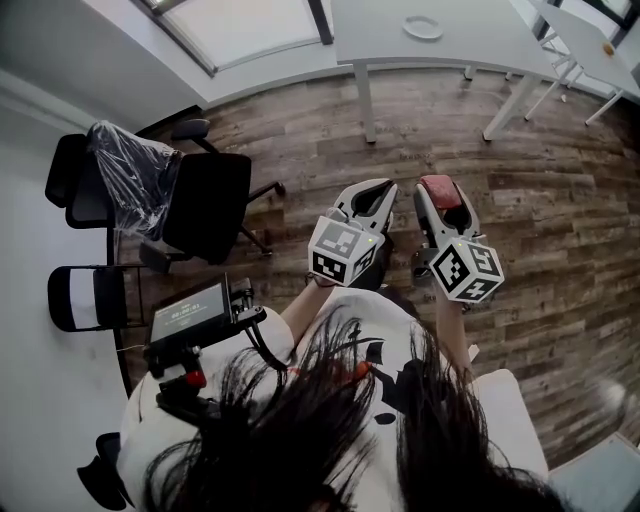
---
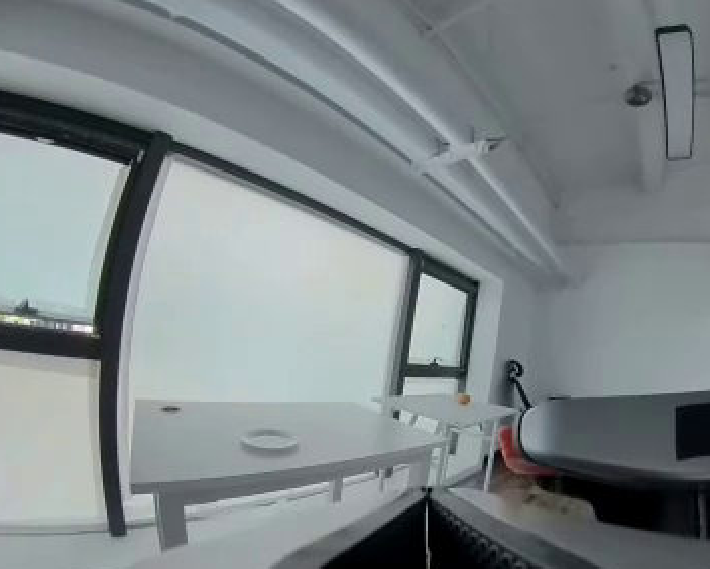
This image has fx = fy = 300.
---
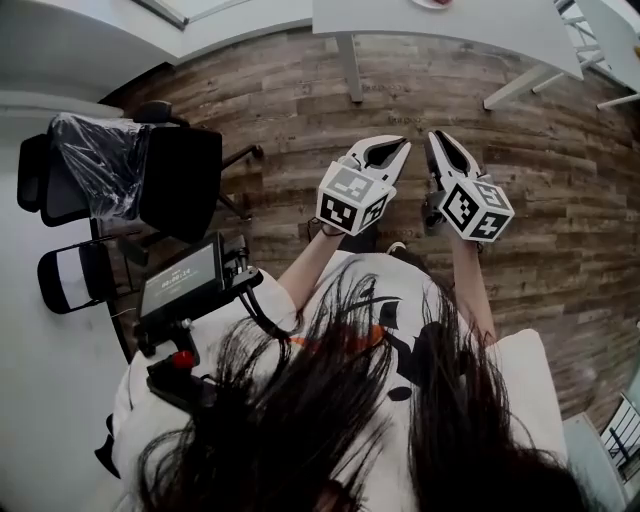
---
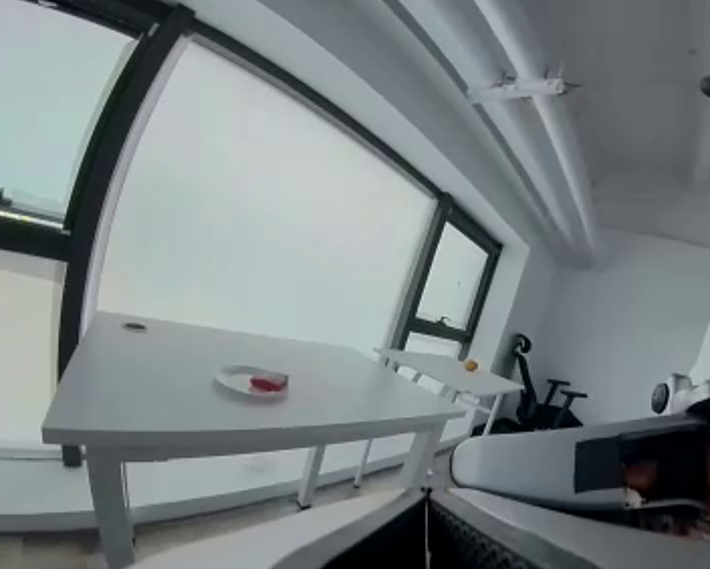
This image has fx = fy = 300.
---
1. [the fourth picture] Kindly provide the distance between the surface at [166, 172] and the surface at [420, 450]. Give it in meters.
1.17
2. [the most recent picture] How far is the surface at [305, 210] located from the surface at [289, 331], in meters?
0.52
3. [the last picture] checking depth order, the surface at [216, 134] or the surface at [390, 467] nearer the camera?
surface at [216, 134]
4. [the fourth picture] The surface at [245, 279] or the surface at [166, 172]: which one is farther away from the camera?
surface at [245, 279]
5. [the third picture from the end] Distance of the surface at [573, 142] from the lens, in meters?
1.89
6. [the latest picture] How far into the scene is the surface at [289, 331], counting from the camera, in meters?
1.35
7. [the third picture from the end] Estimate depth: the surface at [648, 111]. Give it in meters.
1.24
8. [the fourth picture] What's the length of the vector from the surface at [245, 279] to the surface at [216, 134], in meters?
0.53
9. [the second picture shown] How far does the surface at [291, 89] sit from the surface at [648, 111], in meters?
2.00
